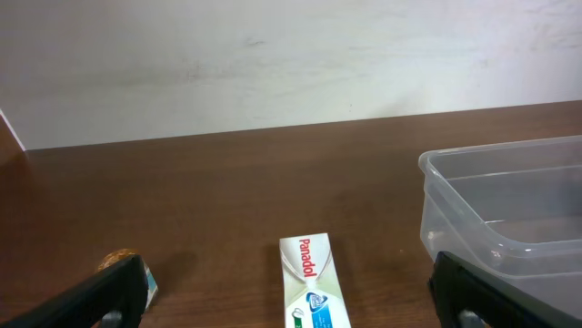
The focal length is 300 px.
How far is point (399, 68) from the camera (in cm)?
57.8
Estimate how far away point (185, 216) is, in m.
0.39
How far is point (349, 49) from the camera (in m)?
0.56
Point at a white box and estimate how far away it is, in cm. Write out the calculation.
Pixel: (314, 299)
Edge pixels: (284, 283), (338, 280)
Span in the image = sqrt((338 - 284)**2 + (283 - 280)**2) = 54 px
Real span ~ 4.6 cm
Depth = focal length * real span / span in the image = 300 * 4.6 / 54 = 25.6 cm
